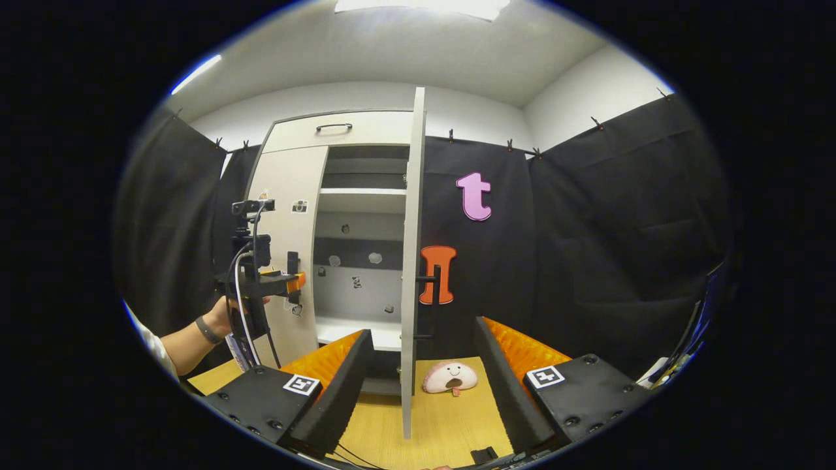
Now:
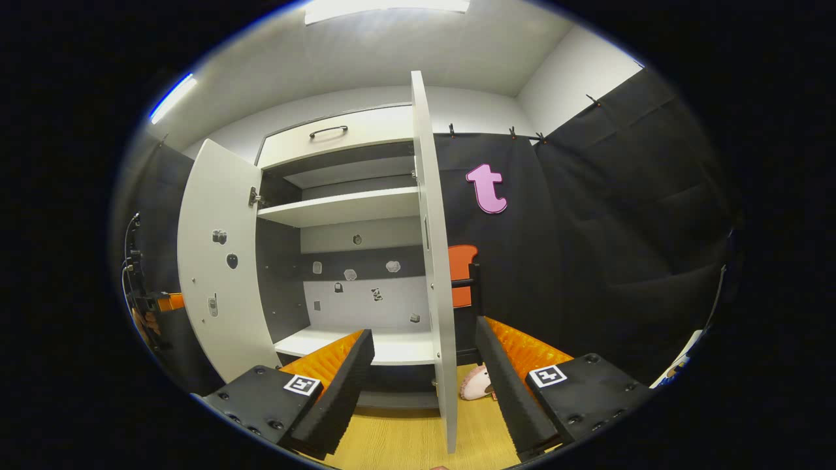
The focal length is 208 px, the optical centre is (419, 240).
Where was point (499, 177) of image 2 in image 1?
[488, 187]
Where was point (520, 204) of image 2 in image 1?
[503, 215]
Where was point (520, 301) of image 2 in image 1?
[490, 305]
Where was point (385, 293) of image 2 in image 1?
[364, 282]
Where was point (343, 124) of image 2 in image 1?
[349, 122]
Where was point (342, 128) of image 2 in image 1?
[347, 126]
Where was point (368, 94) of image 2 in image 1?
[379, 88]
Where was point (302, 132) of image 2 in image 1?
[310, 124]
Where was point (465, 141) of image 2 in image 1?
[461, 148]
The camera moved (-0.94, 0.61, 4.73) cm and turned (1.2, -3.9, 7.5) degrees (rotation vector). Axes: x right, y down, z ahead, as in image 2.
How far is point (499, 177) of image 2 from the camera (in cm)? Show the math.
Match in image 1: (488, 187)
Lens distortion: too large to triangulate
Estimated depth ≈ 71.5 cm
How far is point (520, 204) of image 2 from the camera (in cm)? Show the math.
Match in image 1: (503, 215)
Lens distortion: too large to triangulate
Estimated depth ≈ 70.6 cm
